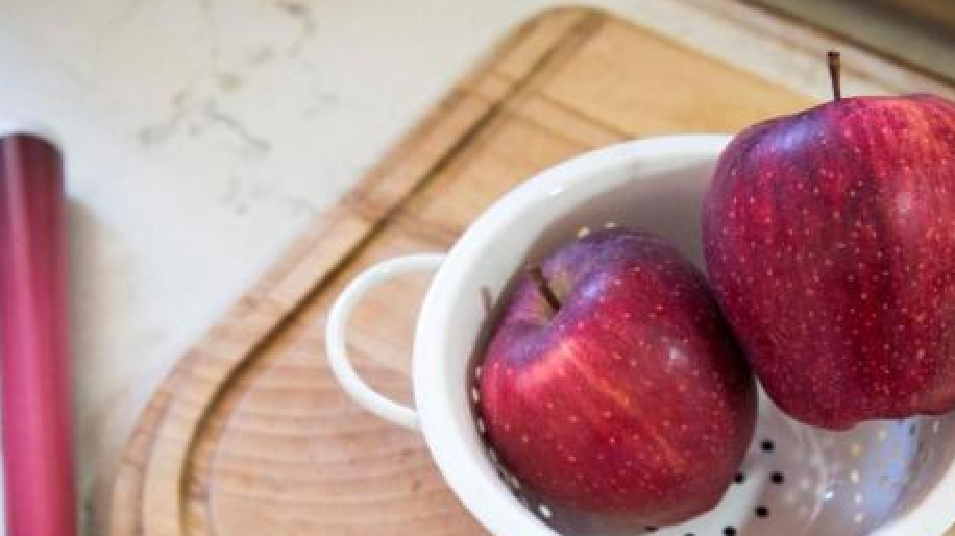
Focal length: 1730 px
Checking: how far is the apple with speckled skin @ [864, 255] from my camera right now? -> 0.421 metres
